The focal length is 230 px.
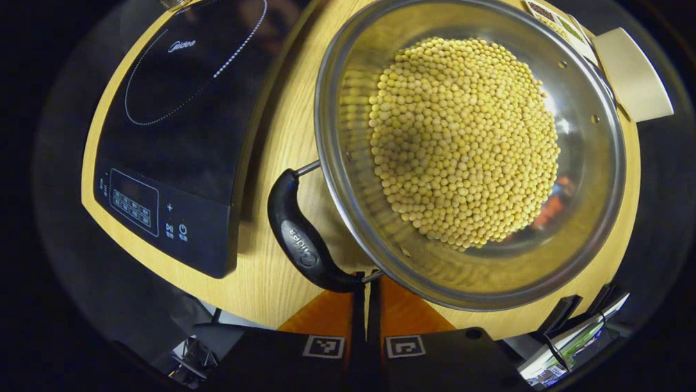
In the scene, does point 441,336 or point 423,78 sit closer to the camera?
point 441,336

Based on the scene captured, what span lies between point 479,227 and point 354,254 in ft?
0.342

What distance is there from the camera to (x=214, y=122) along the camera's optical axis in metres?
0.133

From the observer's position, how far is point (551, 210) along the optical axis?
13.8 cm

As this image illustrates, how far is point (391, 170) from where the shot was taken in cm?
15.9

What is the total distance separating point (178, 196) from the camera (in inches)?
5.47

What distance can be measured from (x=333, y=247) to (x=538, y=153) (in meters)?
0.208

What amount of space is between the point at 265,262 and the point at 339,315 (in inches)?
4.27

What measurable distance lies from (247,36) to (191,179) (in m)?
0.138

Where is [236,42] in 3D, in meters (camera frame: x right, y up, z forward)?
(-0.096, 0.141, 0.124)

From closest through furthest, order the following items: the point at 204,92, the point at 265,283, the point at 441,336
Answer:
the point at 441,336 < the point at 204,92 < the point at 265,283

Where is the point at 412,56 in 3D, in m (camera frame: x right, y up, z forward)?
(0.052, 0.132, 0.145)

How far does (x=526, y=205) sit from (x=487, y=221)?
45 mm

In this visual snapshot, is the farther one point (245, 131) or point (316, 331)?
point (245, 131)

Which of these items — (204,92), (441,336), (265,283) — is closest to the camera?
(441,336)

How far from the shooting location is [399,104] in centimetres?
15.2

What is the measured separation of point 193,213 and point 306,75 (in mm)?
156

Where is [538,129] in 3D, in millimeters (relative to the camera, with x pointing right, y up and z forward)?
(177, 68, 141)

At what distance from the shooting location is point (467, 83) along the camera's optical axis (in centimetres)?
14.6

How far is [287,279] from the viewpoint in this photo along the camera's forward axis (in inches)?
6.99

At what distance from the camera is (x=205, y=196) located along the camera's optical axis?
139 mm

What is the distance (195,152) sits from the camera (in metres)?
0.135

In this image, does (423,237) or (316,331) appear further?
(423,237)
